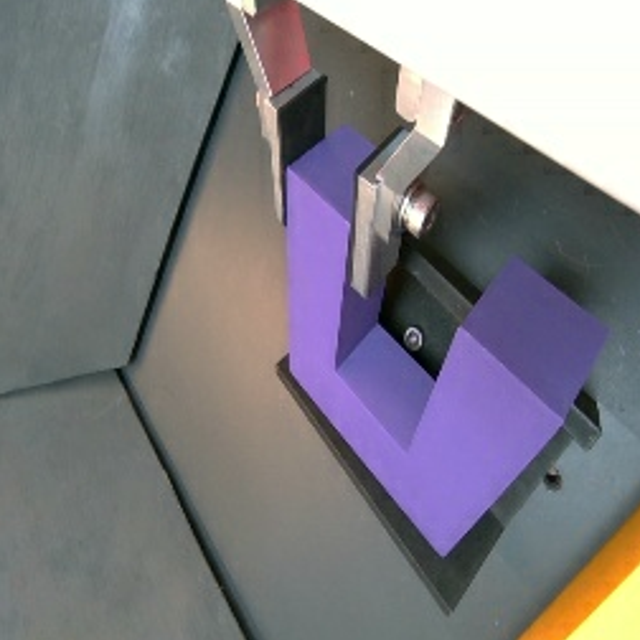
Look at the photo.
the surface at (280, 493) ↔ the surface at (356, 138) distance = 0.19 m
the surface at (69, 443) distance from lens = 0.33 m
distance from camera to the surface at (280, 493) = 0.26 m
farthest of the surface at (356, 138) and the surface at (364, 85) = The surface at (364, 85)
the surface at (140, 613) depth from viewpoint = 0.28 m
Euclidean the surface at (387, 16)–the surface at (364, 85) = 0.16 m
farther item, the surface at (387, 16) vs the surface at (377, 275) = The surface at (377, 275)
